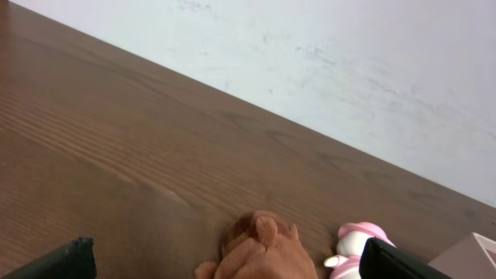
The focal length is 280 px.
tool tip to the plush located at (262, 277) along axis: 6 centimeters.
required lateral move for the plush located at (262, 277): Right.
